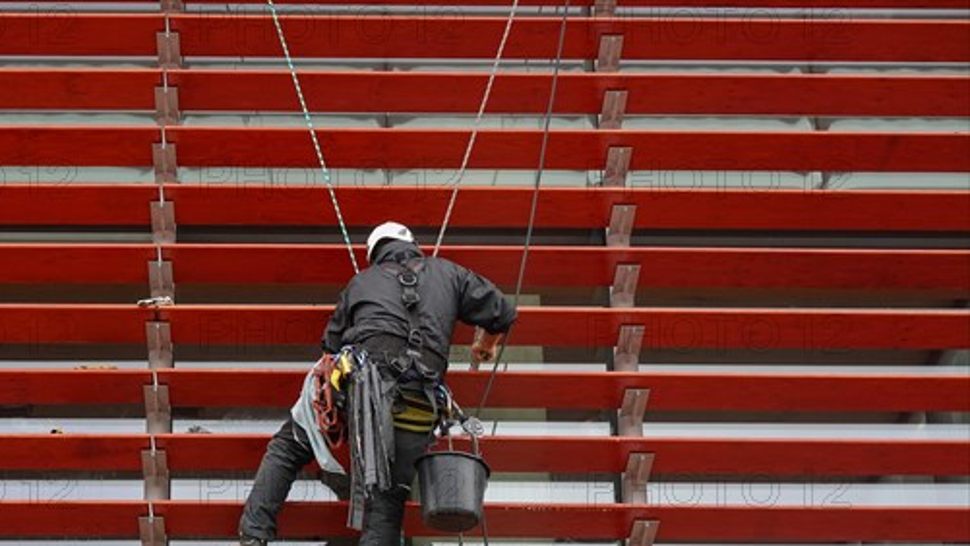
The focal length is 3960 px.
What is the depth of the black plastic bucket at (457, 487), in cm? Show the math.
Edge pixels: (451, 450), (451, 533)
Real size ≈ 27.1 cm
Apparent size = 533 − 450 = 83 px
Depth = focal length × real size / apparent size = 3960 × 27.1 / 83 = 1293.0 cm
